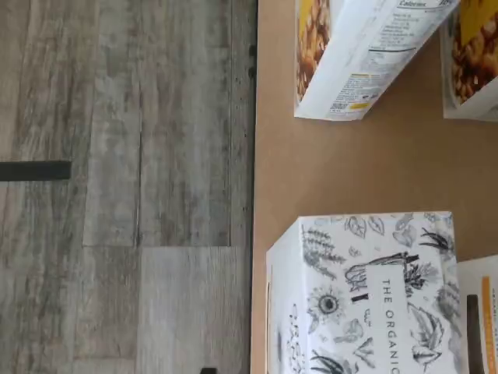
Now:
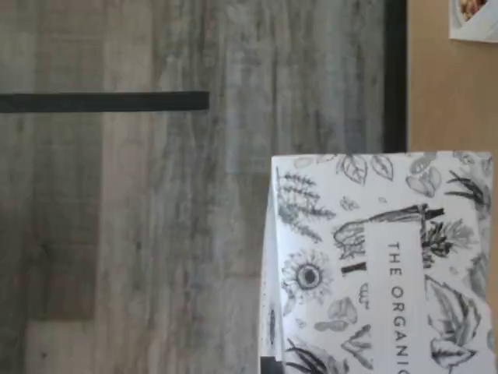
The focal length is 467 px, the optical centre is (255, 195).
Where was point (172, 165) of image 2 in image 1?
[25, 237]
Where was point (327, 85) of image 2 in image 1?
[194, 157]
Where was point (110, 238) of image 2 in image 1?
out of view
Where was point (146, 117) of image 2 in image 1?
[4, 187]
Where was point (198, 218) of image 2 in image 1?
[49, 294]
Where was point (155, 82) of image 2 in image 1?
[15, 151]
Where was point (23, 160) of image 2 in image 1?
out of view
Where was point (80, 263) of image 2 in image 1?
out of view
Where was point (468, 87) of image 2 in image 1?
[311, 162]
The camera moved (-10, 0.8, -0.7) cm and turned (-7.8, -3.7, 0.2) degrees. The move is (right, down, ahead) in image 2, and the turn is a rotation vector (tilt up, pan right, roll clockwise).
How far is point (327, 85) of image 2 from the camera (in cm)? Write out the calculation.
Same point in image 1: (194, 157)
Lens distortion: small
Without the rotation = (194, 157) rotated by (7.8, 3.7, -0.2) degrees = (223, 92)
Parallax in x = 223 − 327 = -104 px
Pixels from centre = 223 − 255 = -32 px
Depth = (focal length × move right − pixels from centre × move ahead) / parallax = (467 × (-10) − (-32) × (-0.7)) / (-104) = (-4670 − 22.4) / (-104) = -4692.4 / (-104) = 45.1 cm
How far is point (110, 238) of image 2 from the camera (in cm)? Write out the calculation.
Same point in image 1: out of view, so can't triangulate
Estimated depth ≈ 44.5 cm
